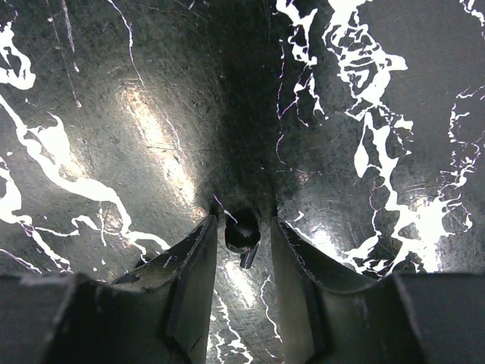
The z-distance from the camera to the small black earbud is 15 cm.
The span of the small black earbud from edge to edge is 2 cm.
